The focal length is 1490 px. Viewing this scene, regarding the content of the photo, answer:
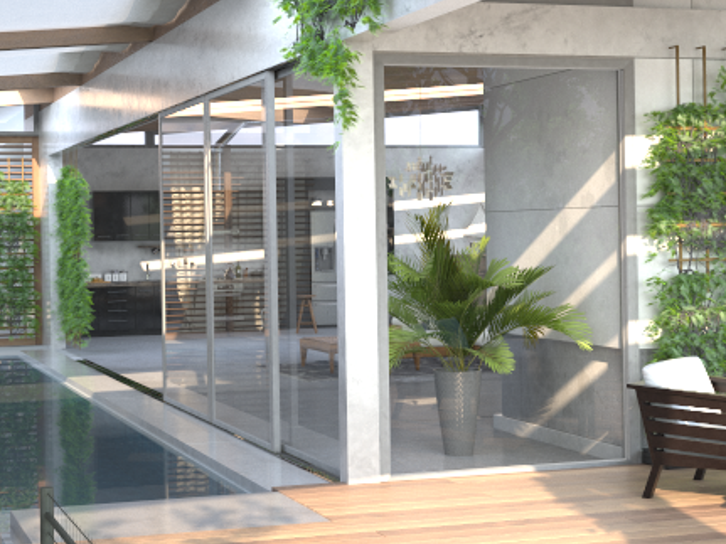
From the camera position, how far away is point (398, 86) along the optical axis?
365 inches

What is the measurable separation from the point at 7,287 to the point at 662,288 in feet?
45.1

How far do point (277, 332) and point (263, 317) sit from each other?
0.25 m

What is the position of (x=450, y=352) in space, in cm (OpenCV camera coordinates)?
(55, 51, 943)

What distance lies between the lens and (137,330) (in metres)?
23.5

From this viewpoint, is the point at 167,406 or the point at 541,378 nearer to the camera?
the point at 541,378

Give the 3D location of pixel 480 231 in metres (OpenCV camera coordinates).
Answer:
(0.74, -0.26, 9.48)

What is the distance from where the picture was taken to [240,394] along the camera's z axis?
37.8ft

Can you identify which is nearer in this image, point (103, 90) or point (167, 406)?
point (167, 406)

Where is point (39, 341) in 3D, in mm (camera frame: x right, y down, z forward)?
(-4772, 1018, 21868)

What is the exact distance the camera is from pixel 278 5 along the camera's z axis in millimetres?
9405

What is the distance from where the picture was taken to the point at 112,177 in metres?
23.8

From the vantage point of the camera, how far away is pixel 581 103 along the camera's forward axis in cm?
971

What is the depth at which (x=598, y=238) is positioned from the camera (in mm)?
9770

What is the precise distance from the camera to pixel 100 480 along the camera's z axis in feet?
32.6

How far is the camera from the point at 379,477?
9242 millimetres

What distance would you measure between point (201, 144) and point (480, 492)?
190 inches

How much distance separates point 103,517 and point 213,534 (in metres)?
0.83

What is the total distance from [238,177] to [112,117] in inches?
206

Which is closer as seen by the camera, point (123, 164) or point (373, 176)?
point (373, 176)

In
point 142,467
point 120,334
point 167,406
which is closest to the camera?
point 142,467

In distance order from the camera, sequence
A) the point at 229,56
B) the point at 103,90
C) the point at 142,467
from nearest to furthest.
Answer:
the point at 142,467
the point at 229,56
the point at 103,90

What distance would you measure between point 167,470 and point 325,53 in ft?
10.6
